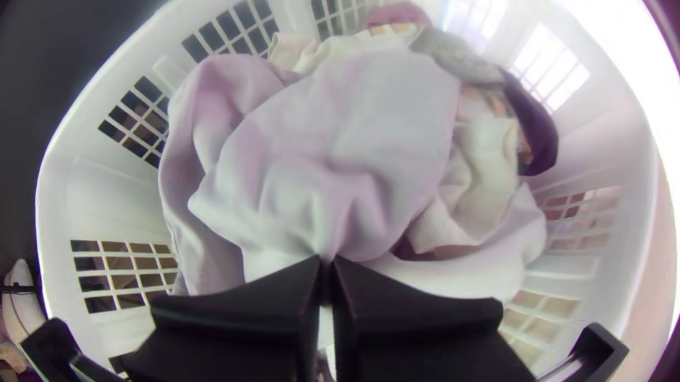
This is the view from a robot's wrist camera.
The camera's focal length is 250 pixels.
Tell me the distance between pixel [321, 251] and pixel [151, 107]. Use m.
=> 0.242 metres
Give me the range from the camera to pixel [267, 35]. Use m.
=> 0.237 metres
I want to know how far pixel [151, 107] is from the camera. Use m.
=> 0.198 metres
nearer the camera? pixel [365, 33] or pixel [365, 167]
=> pixel [365, 167]
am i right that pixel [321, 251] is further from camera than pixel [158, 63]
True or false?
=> false
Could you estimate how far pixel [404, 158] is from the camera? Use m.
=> 0.121 metres
